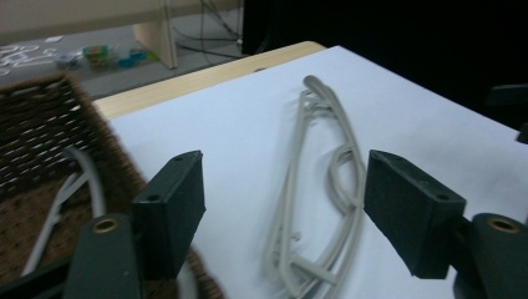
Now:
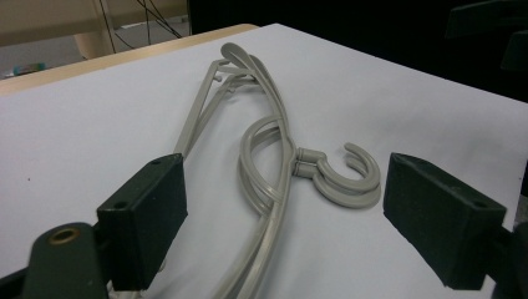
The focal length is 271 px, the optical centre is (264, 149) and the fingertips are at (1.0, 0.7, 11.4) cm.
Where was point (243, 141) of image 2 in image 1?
[332, 160]
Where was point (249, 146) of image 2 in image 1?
[335, 165]
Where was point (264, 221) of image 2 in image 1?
[348, 218]
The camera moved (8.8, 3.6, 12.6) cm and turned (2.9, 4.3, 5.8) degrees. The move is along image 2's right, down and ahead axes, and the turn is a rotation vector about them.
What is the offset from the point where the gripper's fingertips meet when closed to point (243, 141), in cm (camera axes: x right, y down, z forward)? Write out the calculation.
Match in image 1: (332, 160)
Lens distortion: small
Corrected for the turn = (332, 160) rotated by (-2.9, -4.3, -5.8) degrees = (312, 168)
Shift in x = 312 − 243 = 69 px
Pixels from centre = 312 − 264 = 48 px
Depth = (focal length × move right − pixels from centre × move ahead) / shift = (271 × 8.8 − 48 × 12.6) / 69 = (2384.8 − 604.8) / 69 = 1780 / 69 = 25.8 cm
Right of the camera = (x − centre x) × depth / focal length = (243 − 264) × 25.8 / 271 = -2.0 cm
Down from the camera = (y − centre y) × depth / focal length = (141 − 149) × 25.8 / 271 = -0.8 cm
Offset = (right, down, depth) − fingertips = (-2.0, -0.8, 25.8) − (1.0, 0.7, 11.4) = (-3.0, -1.5, 14.4) cm
Is that point where the fingertips would close? no
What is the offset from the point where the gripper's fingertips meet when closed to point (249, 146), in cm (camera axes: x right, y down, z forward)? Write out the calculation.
Match in image 1: (335, 165)
Lens distortion: small
Corrected for the turn = (335, 165) rotated by (-2.9, -4.3, -5.8) degrees = (316, 172)
Shift in x = 316 − 249 = 67 px
Pixels from centre = 316 − 264 = 52 px
Depth = (focal length × move right − pixels from centre × move ahead) / shift = (271 × 8.8 − 52 × 12.6) / 67 = (2384.8 − 655.2) / 67 = 1729.6 / 67 = 25.8 cm
Right of the camera = (x − centre x) × depth / focal length = (249 − 264) × 25.8 / 271 = -1.4 cm
Down from the camera = (y − centre y) × depth / focal length = (146 − 149) × 25.8 / 271 = -0.3 cm
Offset = (right, down, depth) − fingertips = (-1.4, -0.3, 25.8) − (1.0, 0.7, 11.4) = (-2.4, -1.0, 14.4) cm
Is that point where the fingertips would close? no
